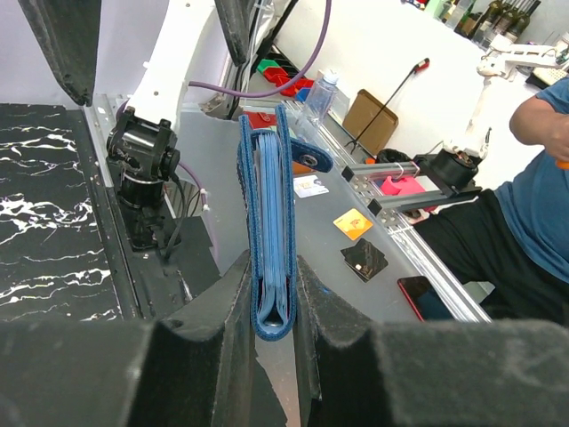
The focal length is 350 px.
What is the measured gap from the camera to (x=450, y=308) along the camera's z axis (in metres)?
0.636

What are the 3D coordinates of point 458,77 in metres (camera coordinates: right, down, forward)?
(1.095, -0.841, 2.094)

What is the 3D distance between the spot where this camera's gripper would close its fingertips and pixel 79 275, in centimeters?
37.8

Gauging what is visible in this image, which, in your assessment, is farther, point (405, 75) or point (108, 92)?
point (405, 75)

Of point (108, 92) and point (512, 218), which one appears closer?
point (108, 92)

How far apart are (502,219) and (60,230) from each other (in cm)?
95.5

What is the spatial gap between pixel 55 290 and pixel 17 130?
313 mm

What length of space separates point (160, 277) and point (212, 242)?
0.102 m

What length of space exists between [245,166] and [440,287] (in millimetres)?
657

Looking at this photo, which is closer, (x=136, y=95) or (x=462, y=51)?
(x=136, y=95)

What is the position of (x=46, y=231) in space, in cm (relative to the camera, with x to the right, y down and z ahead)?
(-30.6, 2.0, 45.6)

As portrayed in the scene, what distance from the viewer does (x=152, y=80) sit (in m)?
0.440

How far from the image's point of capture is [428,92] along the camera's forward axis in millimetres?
2257

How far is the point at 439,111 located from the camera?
7.268 feet

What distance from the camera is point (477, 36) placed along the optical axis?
6.819ft

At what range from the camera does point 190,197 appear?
1.944ft

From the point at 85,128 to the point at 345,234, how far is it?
0.517 m

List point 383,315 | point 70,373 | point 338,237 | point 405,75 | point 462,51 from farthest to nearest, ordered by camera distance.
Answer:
point 405,75, point 462,51, point 338,237, point 383,315, point 70,373

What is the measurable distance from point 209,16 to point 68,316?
40.7 cm

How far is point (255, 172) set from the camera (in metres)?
0.115

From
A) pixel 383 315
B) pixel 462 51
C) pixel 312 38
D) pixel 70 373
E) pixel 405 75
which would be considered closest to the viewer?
pixel 70 373

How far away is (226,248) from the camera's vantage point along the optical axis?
1.790 feet

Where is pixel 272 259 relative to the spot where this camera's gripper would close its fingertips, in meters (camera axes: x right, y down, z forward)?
(0.000, -0.005, -0.040)

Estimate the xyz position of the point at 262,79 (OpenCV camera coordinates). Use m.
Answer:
(-0.129, -1.155, 2.936)

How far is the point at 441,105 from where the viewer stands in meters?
2.199

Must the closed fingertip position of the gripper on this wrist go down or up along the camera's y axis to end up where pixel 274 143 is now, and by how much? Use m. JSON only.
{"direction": "up", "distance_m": 0.042}

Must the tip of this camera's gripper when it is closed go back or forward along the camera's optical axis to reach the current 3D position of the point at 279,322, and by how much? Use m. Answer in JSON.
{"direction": "back", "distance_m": 0.042}
